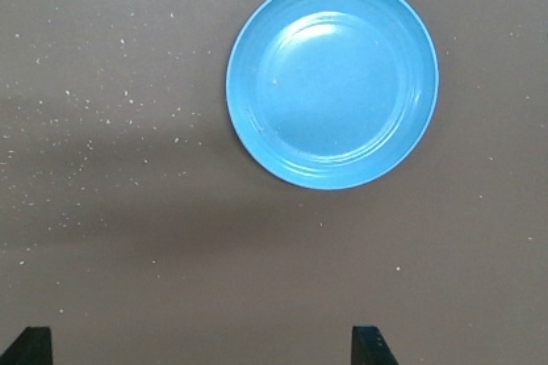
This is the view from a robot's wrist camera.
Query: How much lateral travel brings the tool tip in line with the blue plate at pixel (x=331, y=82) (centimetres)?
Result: Right 10.1 cm.
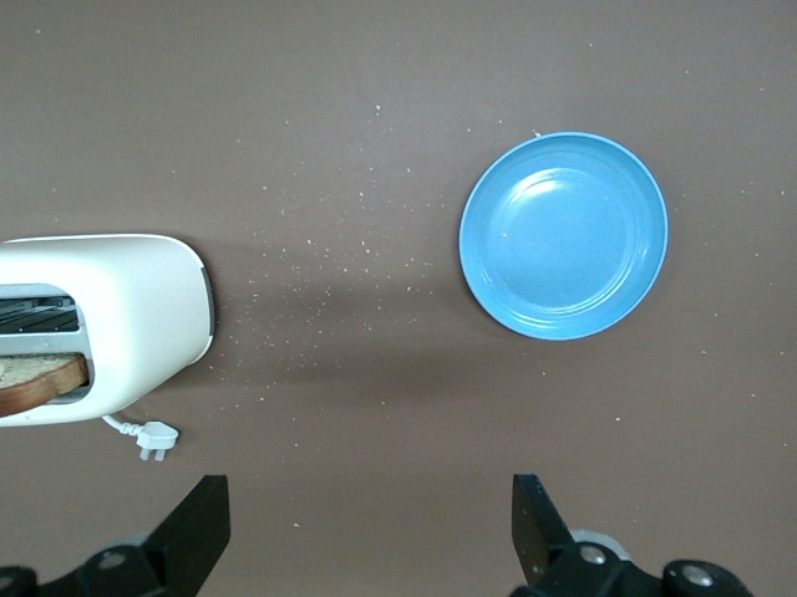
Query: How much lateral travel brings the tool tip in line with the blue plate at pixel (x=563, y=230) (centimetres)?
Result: Right 16.8 cm.
